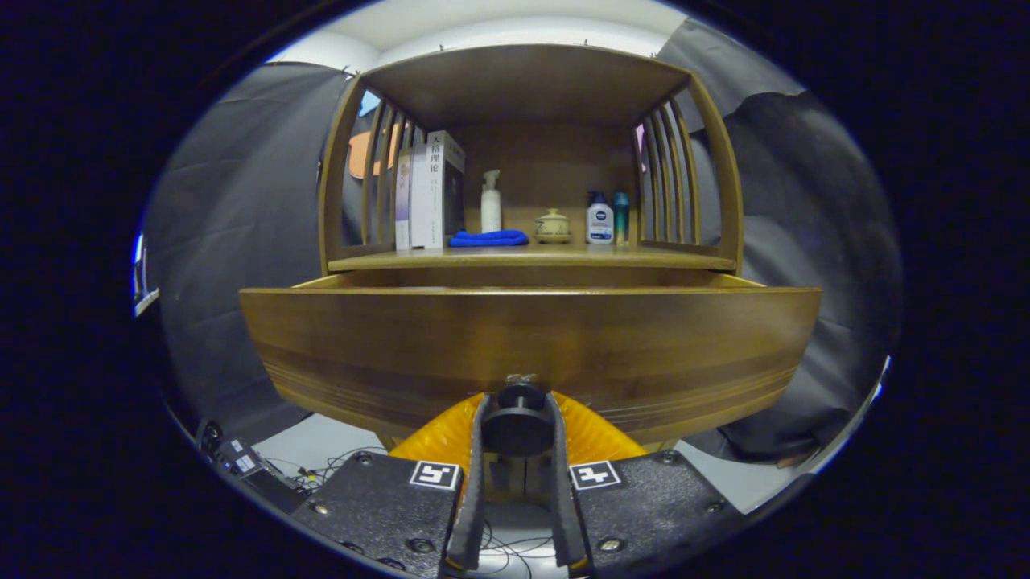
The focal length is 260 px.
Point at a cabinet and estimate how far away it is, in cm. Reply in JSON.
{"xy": [531, 153], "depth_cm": 55.3}
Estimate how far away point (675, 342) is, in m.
0.138
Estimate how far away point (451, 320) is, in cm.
13.3
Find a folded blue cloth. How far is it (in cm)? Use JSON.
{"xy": [488, 238], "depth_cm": 46.5}
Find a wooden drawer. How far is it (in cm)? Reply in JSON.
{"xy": [527, 350], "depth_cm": 13.7}
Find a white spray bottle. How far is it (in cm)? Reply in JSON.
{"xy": [491, 203], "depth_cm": 54.5}
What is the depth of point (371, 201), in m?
0.361
